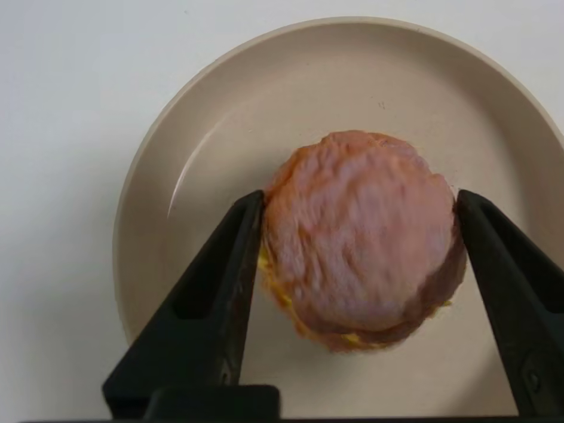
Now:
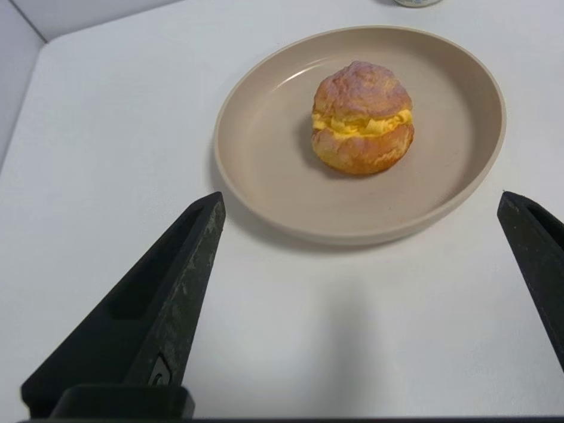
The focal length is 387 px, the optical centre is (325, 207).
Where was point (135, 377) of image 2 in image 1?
on the gripper
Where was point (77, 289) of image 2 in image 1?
out of view
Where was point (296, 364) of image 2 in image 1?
out of view
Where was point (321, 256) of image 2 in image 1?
out of view
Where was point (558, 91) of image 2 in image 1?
out of view
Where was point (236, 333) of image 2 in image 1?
out of view
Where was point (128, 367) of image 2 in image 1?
on the gripper
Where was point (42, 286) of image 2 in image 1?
out of view
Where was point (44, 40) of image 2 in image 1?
out of view
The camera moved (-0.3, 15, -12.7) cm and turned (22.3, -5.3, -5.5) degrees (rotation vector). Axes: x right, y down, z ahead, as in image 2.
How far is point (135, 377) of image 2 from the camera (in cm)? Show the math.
Same point in image 1: it moves with the camera, so can't triangulate
Depth by eye: about 6.5 cm
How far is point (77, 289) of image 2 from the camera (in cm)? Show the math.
Same point in image 1: out of view, so can't triangulate
Depth by eye: about 27.3 cm
